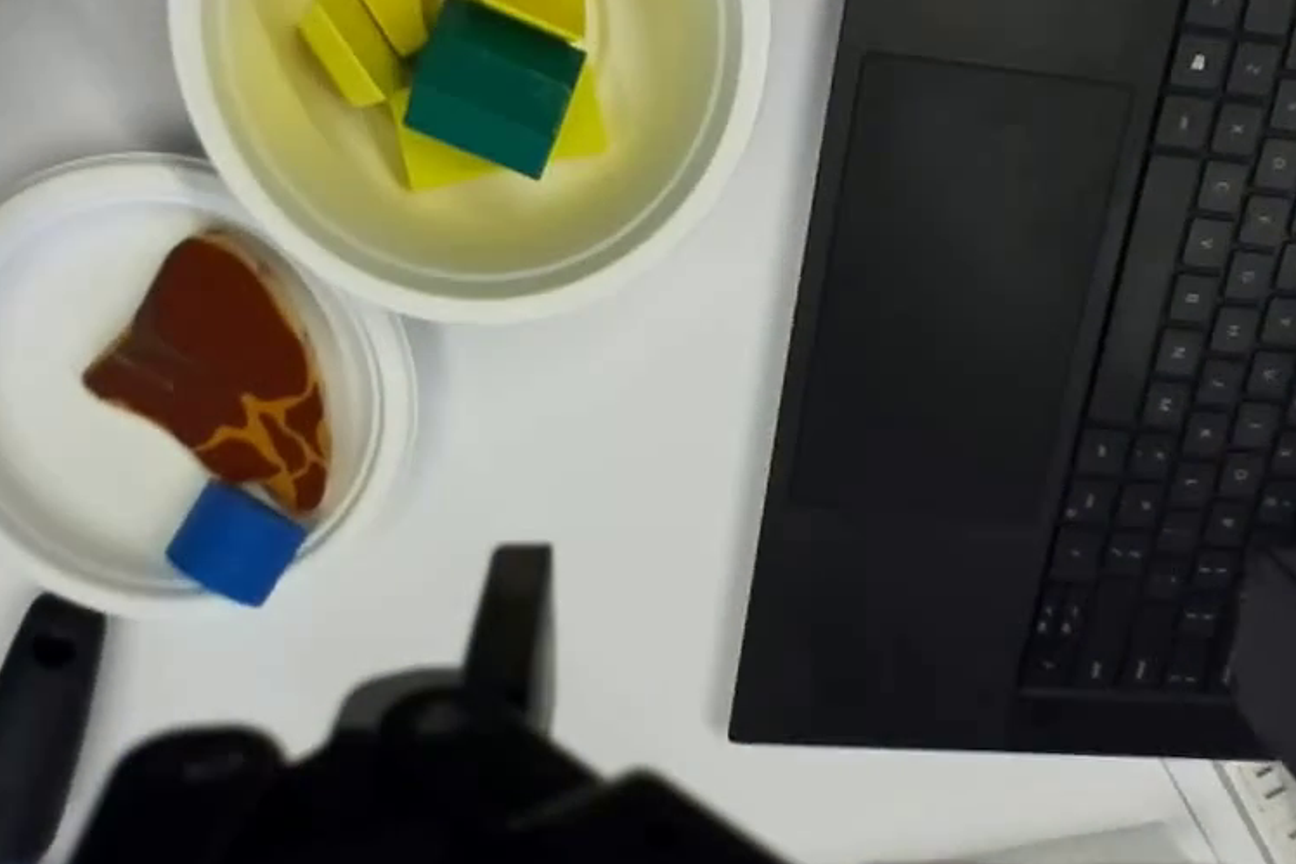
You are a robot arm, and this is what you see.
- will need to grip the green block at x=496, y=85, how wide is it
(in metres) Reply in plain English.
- The green block at x=496, y=85 has a width of 0.042 metres.
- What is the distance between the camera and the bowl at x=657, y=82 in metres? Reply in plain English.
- In this image, the depth of the bowl at x=657, y=82 is roughly 0.378 metres.
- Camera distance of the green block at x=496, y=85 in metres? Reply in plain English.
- The green block at x=496, y=85 is at a depth of 0.336 metres.
